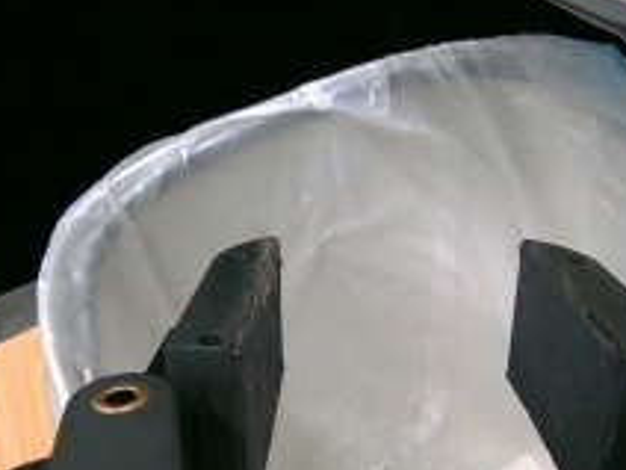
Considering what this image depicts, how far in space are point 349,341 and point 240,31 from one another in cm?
109.6

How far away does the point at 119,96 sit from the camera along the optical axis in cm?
126.9

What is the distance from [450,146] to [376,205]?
4.0 centimetres

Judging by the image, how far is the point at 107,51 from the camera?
1217 millimetres

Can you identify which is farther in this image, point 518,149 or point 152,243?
point 518,149

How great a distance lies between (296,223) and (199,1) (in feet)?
3.563

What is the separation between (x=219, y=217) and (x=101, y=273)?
0.189ft

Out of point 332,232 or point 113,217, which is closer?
point 113,217

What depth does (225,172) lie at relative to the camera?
0.759ft

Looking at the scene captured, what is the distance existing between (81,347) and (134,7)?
45.35 inches

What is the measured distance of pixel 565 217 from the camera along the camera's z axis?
0.252 meters

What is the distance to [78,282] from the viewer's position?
17.8cm

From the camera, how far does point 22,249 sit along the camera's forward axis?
1361 millimetres

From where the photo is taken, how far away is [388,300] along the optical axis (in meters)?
0.309

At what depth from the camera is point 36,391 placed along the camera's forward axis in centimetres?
47.1

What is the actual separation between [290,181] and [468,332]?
0.129 meters

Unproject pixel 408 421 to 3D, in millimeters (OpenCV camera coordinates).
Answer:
(50, 98, 330)

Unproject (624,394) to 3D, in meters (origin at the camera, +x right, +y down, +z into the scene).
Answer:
(0.037, 0.019, 0.073)

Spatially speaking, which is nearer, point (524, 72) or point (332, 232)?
point (524, 72)

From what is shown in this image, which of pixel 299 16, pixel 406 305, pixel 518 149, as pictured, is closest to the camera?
pixel 518 149

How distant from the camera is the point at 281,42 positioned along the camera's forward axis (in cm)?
135.1

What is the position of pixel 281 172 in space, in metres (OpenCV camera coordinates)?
(-0.011, -0.023, 0.246)

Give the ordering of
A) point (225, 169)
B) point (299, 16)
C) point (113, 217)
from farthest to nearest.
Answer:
point (299, 16)
point (225, 169)
point (113, 217)
